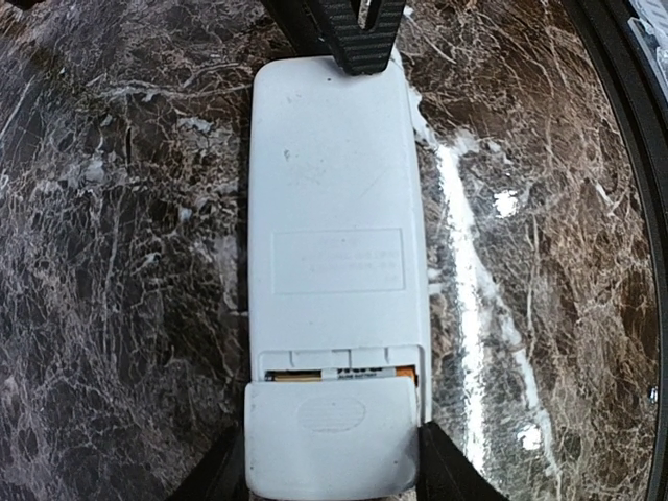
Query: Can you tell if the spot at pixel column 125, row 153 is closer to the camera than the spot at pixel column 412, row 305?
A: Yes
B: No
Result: B: No
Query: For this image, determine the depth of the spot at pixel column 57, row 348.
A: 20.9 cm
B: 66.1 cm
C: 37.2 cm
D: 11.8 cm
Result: D: 11.8 cm
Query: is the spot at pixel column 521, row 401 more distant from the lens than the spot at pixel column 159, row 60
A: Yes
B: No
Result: B: No
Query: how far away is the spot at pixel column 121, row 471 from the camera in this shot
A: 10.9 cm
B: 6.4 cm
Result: A: 10.9 cm
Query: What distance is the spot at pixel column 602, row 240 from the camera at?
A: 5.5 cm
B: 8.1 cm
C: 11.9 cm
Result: C: 11.9 cm
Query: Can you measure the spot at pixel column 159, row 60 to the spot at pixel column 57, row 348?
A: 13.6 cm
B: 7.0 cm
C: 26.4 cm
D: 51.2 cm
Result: A: 13.6 cm
